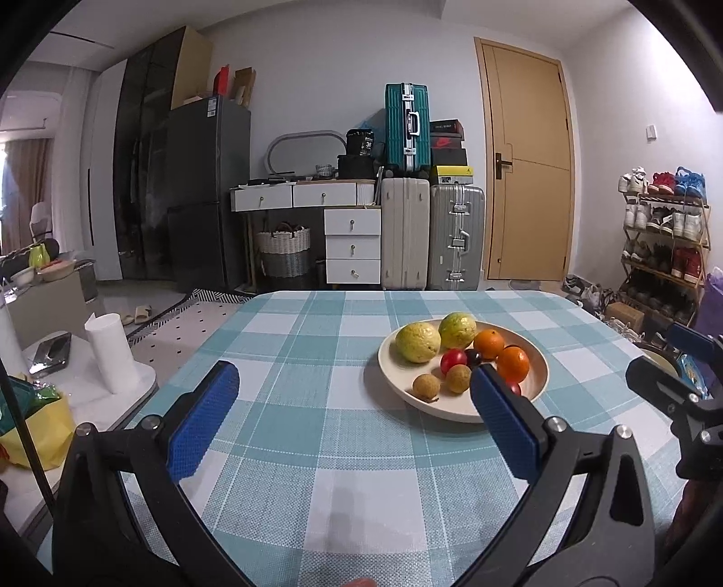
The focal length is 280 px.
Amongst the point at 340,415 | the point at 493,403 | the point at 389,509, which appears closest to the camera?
the point at 493,403

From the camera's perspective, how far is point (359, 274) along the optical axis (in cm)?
180.2

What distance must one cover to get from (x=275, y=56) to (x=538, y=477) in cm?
281.4

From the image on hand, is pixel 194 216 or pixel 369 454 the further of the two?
pixel 194 216

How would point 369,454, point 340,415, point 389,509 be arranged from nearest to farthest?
point 389,509, point 369,454, point 340,415

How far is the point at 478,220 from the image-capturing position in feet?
5.202

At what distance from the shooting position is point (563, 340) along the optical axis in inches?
13.31

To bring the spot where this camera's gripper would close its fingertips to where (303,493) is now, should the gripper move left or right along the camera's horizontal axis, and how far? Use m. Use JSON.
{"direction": "left", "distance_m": 0.036}

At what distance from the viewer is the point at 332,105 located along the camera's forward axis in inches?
75.35

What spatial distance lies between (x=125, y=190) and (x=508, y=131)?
11.382 feet

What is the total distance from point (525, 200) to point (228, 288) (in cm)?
252.1

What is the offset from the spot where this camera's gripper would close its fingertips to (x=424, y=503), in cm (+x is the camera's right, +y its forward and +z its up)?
(4.9, 1.3, -11.8)

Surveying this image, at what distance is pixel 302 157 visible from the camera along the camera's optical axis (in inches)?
79.86

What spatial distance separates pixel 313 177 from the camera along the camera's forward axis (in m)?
1.754

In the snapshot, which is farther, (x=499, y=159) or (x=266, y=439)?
(x=499, y=159)

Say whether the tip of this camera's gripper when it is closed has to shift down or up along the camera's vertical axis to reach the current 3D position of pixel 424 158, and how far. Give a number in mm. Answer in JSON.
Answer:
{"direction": "up", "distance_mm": 819}

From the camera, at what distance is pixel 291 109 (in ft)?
6.373

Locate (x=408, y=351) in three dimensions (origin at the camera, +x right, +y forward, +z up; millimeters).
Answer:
(60, 301, -76)

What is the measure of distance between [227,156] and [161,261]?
1112 mm

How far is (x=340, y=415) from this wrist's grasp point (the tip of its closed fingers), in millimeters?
140

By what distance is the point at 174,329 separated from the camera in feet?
4.411

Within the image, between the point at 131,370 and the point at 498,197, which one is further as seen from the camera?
the point at 498,197

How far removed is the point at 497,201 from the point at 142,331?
274.5 cm

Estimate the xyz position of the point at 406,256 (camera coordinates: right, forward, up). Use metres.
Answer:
(0.325, 1.717, 0.170)

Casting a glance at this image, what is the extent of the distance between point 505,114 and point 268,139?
6.707ft

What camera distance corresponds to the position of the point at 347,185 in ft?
5.388

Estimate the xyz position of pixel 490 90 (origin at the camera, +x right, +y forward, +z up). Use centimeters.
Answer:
(116.0, 173.9, 165.1)
